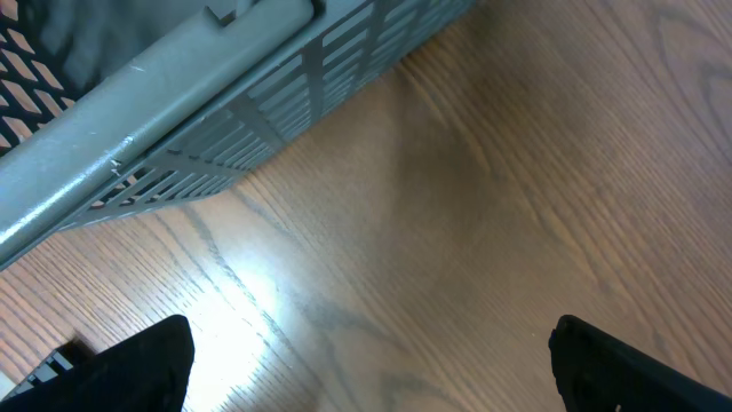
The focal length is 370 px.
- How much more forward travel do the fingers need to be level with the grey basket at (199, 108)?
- 1.8 cm.
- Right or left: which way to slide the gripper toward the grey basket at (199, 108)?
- Left.
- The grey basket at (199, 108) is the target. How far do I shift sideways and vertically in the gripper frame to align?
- Left: 3.9 cm, up: 5.5 cm.
